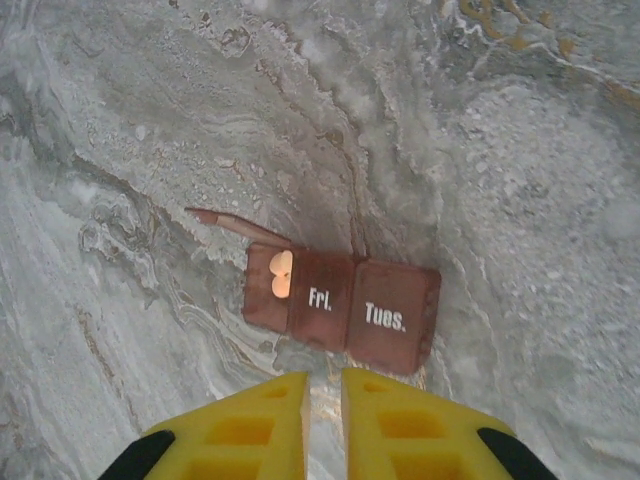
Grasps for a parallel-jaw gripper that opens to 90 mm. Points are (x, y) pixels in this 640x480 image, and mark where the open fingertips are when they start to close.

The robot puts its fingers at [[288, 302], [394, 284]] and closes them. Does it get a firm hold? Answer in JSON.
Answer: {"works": false, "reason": "too_narrow"}

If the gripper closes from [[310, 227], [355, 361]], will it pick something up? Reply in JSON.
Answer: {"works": false, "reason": "finger_hits_object"}

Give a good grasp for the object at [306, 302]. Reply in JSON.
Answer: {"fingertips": [[300, 358], [321, 206]]}

